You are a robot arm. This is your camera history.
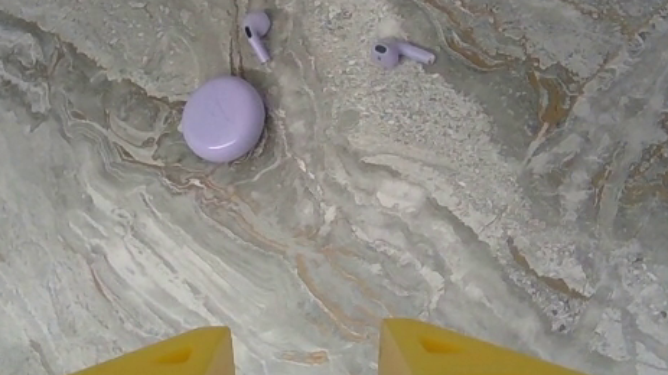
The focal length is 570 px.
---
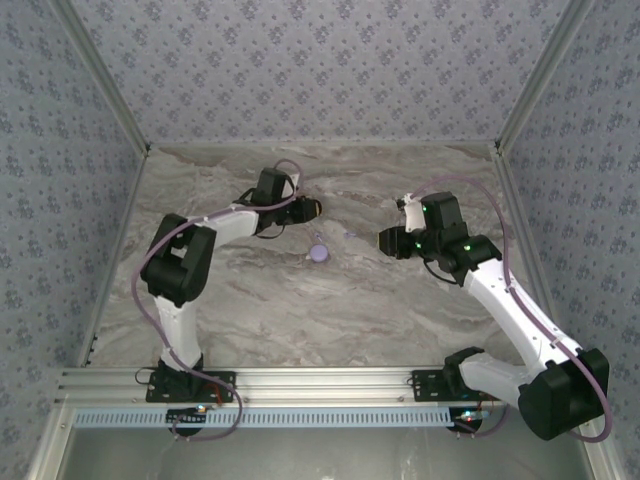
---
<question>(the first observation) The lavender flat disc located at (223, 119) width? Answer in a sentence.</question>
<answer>A grasp on the lavender flat disc located at (223, 119) requires a jaw opening of about 1.9 inches.</answer>
